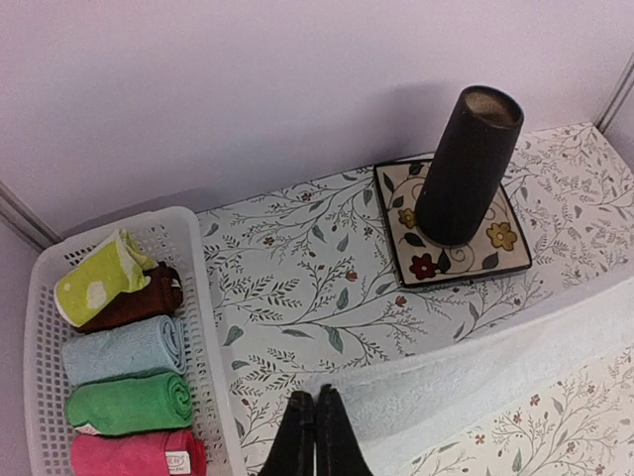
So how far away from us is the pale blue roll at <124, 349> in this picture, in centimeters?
34 centimeters
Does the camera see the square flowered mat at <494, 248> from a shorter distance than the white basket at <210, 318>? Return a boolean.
false
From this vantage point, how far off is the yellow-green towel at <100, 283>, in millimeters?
334 millimeters
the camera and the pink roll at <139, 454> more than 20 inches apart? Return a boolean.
false
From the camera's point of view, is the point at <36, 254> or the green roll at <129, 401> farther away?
the point at <36, 254>
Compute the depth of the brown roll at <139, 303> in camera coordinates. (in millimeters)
374 millimeters
